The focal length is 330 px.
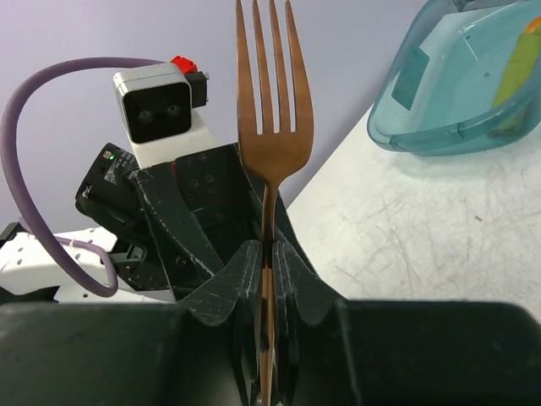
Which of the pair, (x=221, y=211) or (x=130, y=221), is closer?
(x=221, y=211)

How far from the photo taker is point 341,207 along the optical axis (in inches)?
24.78

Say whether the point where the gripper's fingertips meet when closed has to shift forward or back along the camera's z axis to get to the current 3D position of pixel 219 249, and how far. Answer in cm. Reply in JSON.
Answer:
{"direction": "forward", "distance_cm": 4.7}

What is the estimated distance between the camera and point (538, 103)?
420 mm

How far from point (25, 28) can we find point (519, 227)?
2.551 ft

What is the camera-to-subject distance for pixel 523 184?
38.8 cm

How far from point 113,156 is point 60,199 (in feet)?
1.64

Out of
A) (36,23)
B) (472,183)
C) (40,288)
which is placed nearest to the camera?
(40,288)

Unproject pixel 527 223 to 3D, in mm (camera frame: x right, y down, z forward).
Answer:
(286, 24, 363)

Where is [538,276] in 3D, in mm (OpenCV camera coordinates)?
(270, 74, 329)

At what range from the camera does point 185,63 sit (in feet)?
0.71

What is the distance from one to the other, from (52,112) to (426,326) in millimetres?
729

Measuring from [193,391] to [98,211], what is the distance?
272 millimetres

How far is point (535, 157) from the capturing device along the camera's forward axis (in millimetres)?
395

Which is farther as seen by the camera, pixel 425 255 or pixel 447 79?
pixel 447 79

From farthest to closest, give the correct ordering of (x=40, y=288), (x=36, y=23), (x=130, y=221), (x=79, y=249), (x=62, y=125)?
(x=62, y=125), (x=36, y=23), (x=40, y=288), (x=79, y=249), (x=130, y=221)

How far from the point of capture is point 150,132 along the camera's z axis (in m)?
0.22

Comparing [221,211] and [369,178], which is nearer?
[221,211]

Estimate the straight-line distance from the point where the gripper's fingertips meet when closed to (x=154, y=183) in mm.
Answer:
82

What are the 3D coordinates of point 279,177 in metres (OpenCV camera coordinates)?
(0.004, -0.010, 0.136)

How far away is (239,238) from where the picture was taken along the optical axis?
20.4cm

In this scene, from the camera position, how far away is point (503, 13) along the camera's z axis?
56.3cm

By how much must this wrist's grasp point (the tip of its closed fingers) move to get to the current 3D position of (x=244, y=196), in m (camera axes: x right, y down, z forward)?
(-0.012, -0.022, 0.061)

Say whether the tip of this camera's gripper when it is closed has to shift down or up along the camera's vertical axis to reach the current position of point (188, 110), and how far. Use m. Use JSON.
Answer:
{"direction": "up", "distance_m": 0.079}

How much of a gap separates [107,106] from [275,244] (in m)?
0.61

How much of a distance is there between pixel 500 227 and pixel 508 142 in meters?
0.12

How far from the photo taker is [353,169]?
66.4cm
